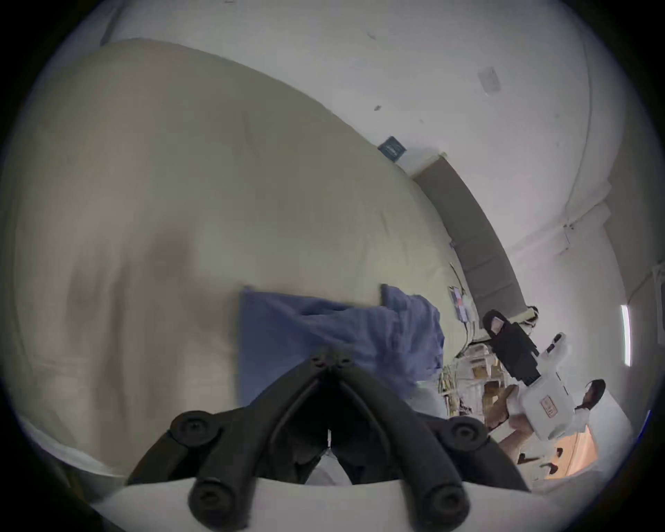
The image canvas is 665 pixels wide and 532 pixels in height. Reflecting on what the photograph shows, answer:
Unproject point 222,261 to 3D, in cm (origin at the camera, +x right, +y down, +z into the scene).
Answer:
(-10.7, -0.5, 17.0)

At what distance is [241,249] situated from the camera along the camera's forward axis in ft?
0.622

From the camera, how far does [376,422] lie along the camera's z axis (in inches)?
2.06

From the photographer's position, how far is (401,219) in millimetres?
602

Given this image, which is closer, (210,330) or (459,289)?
(210,330)

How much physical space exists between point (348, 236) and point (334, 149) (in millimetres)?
333

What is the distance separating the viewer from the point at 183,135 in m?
0.179

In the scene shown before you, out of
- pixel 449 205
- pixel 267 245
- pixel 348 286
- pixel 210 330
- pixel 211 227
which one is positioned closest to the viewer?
pixel 210 330

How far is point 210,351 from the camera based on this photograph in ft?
0.420

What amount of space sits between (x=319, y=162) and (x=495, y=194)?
2234 mm

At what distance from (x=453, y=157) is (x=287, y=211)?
1590mm

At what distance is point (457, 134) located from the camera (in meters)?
1.013

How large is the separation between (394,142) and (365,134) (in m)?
0.214

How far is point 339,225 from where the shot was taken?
0.335 metres

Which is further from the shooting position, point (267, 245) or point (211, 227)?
point (267, 245)

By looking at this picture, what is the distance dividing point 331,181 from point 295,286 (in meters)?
0.268

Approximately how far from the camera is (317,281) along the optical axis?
24.3 cm

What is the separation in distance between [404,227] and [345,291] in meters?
0.396

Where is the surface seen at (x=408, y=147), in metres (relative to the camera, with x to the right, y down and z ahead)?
(0.513, -0.817, 1.115)

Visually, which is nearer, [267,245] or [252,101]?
[267,245]

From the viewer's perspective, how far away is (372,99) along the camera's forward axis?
2.618ft

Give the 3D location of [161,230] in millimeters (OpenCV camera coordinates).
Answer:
(-160, -34, 135)

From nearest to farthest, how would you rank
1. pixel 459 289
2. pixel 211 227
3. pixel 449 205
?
pixel 211 227 < pixel 459 289 < pixel 449 205
